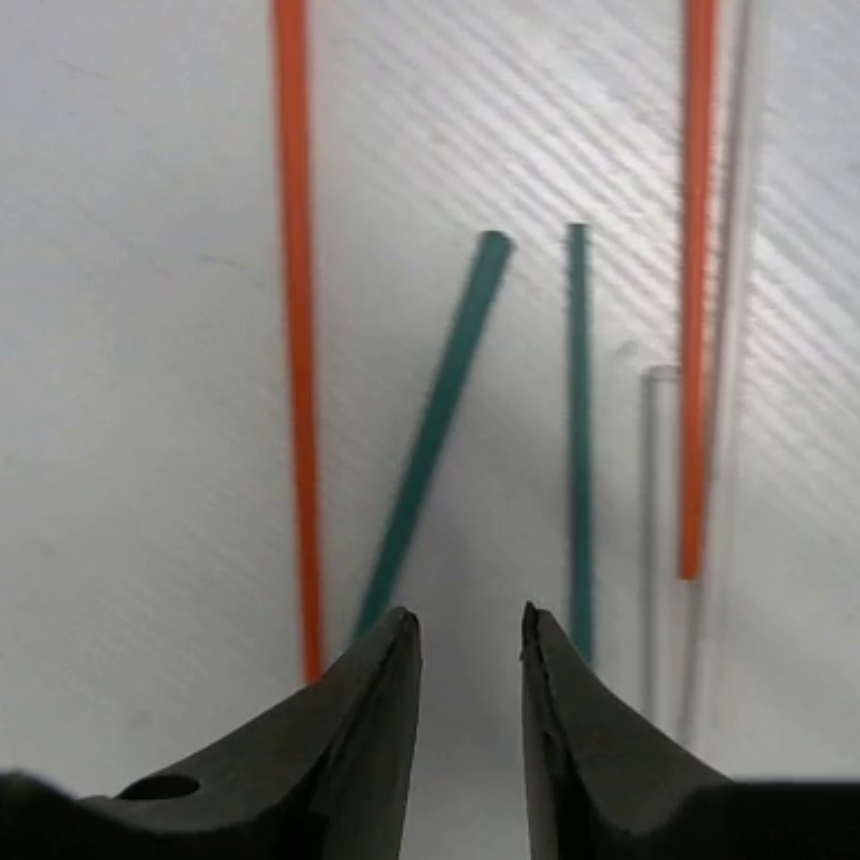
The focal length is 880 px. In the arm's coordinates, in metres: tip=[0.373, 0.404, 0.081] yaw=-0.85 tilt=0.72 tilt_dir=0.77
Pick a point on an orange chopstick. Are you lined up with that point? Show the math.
Orange chopstick: pixel (305, 433)
Where the gripper would land if lowered straight down: (493, 557)
Gap right in the image ≈ -0.044 m
Gap up in the image ≈ 0.029 m
Image right, in the arm's axes = (cos(yaw), sin(yaw)) = (cos(-0.85), sin(-0.85)) = (0.660, -0.751)
Image up, in the arm's axes = (-sin(yaw), cos(yaw)) = (0.751, 0.660)
Move = gap right × image right + gap up × image up = -0.044 × (0.660, -0.751) + 0.029 × (0.751, 0.660) = (-0.007, 0.052) m
New position = tip + move = (0.373, 0.404) + (-0.007, 0.052) = (0.366, 0.456) m
Distance to move = √((-0.007)² + 0.052²) = 0.052 m
Lined up (within 0.02 m)? 0.052 ≥ 0.02, so no
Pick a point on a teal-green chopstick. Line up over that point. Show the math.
Teal-green chopstick: pixel (493, 247)
Where the gripper would land if lowered straight down: (493, 557)
Gap right in the image ≈ 0.000 m
Gap up in the image ≈ 0.070 m
Image right, in the arm's axes = (cos(yaw), sin(yaw)) = (cos(-0.85), sin(-0.85)) = (0.660, -0.751)
Image up, in the arm's axes = (-sin(yaw), cos(yaw)) = (0.751, 0.660)
Move = gap right × image right + gap up × image up = 0.000 × (0.660, -0.751) + 0.070 × (0.751, 0.660) = (0.053, 0.046) m
New position = tip + move = (0.373, 0.404) + (0.053, 0.046) = (0.426, 0.450) m
Distance to move = √(0.053² + 0.046²) = 0.070 m
Lined up before the move (within 0.02 m)? 0.070 ≥ 0.02, so no
